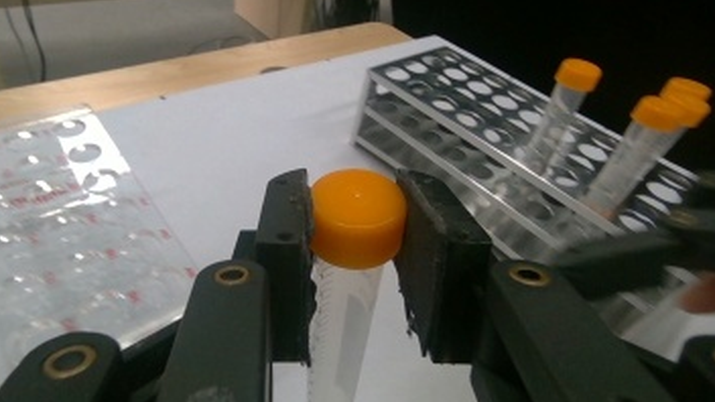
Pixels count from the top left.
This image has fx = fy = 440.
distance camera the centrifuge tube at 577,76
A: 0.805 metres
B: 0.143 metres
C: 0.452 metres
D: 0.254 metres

D

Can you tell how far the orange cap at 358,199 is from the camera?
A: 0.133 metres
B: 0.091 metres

B

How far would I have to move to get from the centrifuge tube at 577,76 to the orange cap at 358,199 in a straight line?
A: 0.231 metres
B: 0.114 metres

A

